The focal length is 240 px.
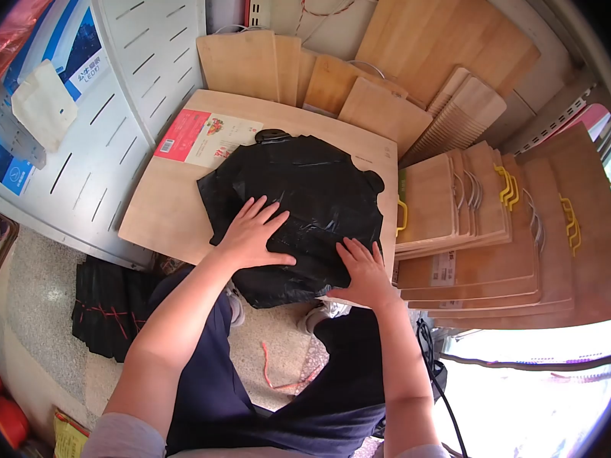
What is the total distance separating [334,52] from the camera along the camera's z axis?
0.558 metres

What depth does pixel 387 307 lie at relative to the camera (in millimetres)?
354

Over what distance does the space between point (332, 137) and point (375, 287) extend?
1.420 ft

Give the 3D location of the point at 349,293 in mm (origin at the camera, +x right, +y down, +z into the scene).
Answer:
(81, 117, 413)

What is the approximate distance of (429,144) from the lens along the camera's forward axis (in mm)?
693

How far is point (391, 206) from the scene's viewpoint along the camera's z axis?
58.9cm

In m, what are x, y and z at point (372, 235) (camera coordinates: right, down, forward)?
(0.151, 0.016, 0.520)

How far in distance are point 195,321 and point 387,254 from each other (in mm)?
441

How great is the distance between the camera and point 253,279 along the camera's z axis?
1.525 ft

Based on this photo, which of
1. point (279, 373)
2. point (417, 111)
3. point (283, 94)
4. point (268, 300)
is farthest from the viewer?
point (279, 373)

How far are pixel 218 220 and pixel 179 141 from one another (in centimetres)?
27.8

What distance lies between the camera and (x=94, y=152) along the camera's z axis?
0.324 m

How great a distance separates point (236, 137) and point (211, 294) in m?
0.411

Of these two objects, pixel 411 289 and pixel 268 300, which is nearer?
pixel 268 300

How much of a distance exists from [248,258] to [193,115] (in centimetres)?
47.0

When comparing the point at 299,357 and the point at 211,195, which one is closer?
the point at 211,195

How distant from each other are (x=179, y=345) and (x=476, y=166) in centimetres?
80.9

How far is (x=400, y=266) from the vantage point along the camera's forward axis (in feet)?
2.557

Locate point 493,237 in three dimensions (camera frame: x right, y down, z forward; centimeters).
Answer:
(47.1, 2.2, 44.6)

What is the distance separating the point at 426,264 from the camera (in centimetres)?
69.3

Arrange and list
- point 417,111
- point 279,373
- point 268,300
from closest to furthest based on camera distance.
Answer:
point 268,300 → point 417,111 → point 279,373

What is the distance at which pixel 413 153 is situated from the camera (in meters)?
0.750

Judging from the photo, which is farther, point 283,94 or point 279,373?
point 279,373
